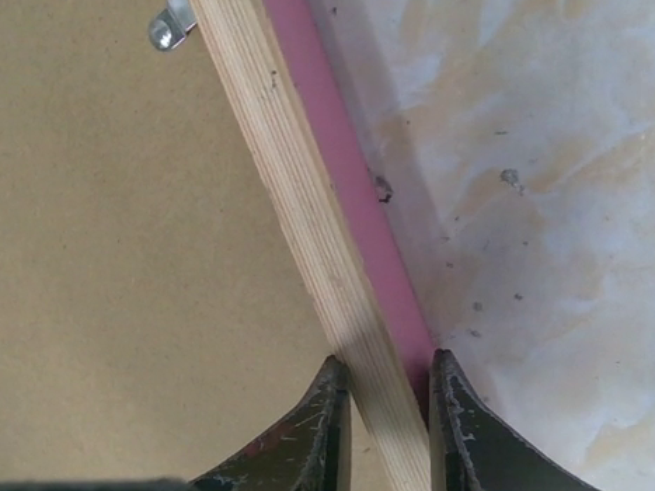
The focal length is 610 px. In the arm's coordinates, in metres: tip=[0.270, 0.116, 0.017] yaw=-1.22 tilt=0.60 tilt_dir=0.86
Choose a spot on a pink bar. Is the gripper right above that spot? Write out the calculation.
Pink bar: at (323, 111)
Spot straight below the gripper: (396, 364)
Gap right in the image ≈ -0.013 m
Gap up in the image ≈ 0.059 m
Image right, in the arm's axes = (cos(yaw), sin(yaw)) = (cos(-1.22), sin(-1.22)) = (0.344, -0.939)
Image up, in the arm's axes = (-sin(yaw), cos(yaw)) = (0.939, 0.344)
Move = gap right * image right + gap up * image up = -0.013 * (0.344, -0.939) + 0.059 * (0.939, 0.344) = (0.051, 0.033) m
Goal = tip + move = (0.270, 0.116) + (0.051, 0.033) = (0.321, 0.149) m
Length of the move = sqrt(0.051^2 + 0.033^2) = 0.061 m
Lined up (within 0.02 m)? 0.061 >= 0.02, so no
